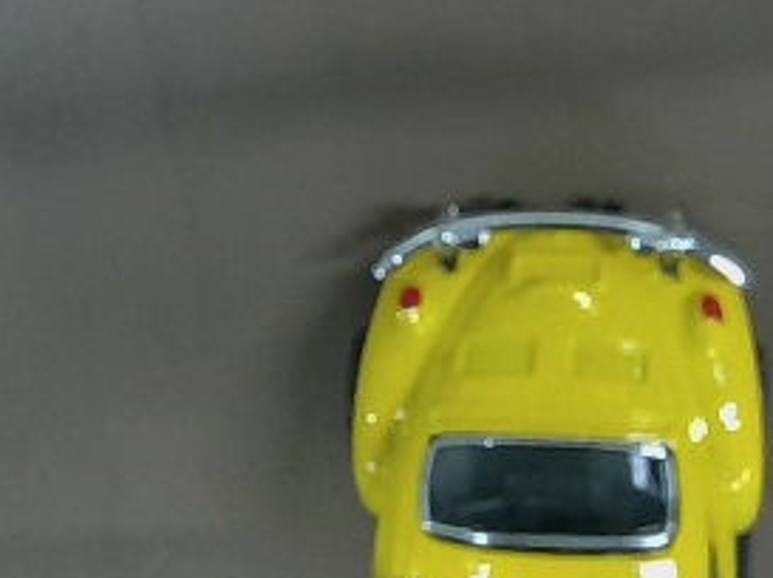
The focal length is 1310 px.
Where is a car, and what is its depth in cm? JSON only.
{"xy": [547, 491], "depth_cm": 13.3}
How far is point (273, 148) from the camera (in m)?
0.16
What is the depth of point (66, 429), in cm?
17.6
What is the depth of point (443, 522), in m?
0.13
